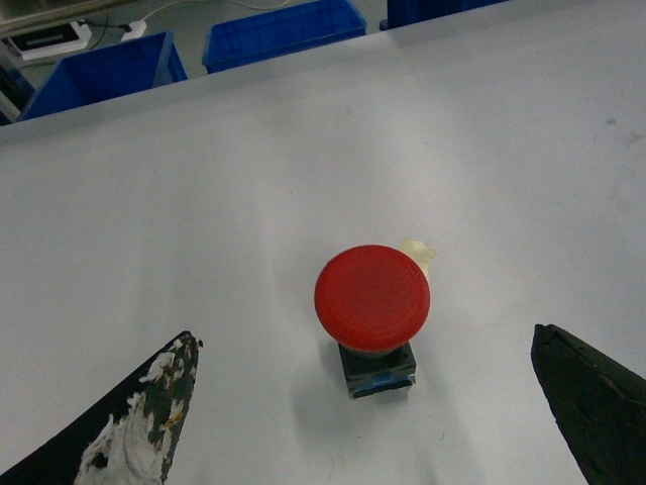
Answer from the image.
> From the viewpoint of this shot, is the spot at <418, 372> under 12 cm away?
No
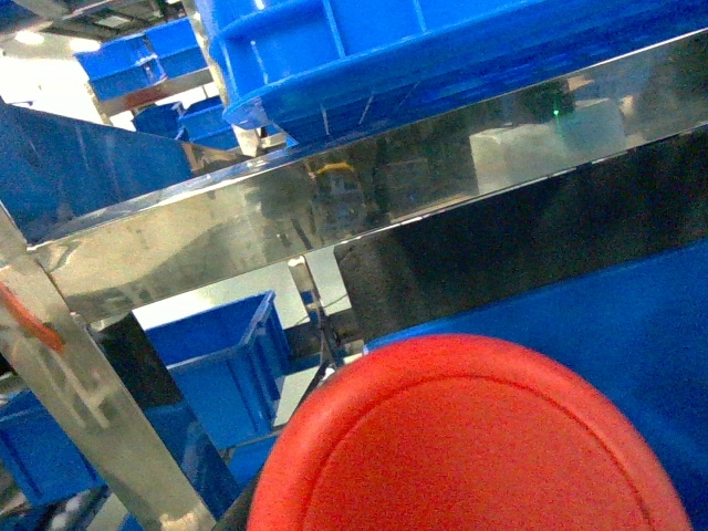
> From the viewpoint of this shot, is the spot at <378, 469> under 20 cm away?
Yes
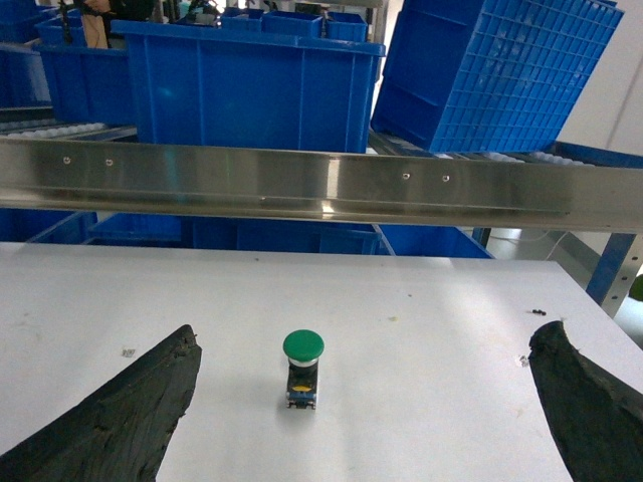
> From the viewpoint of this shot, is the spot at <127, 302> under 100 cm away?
Yes
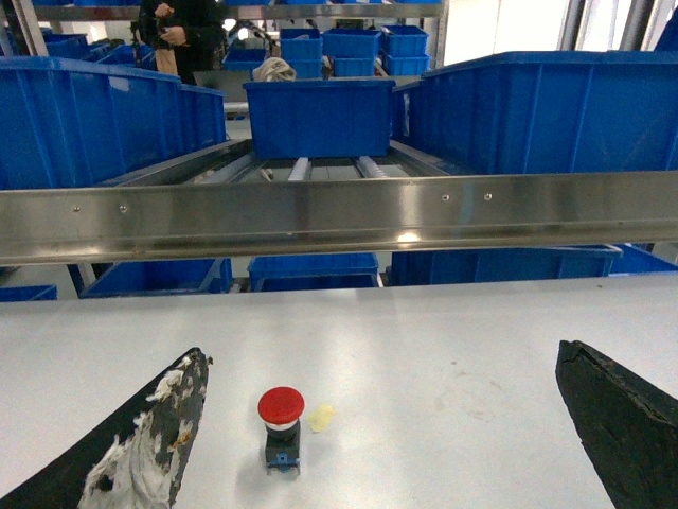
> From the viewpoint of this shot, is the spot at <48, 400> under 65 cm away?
Yes
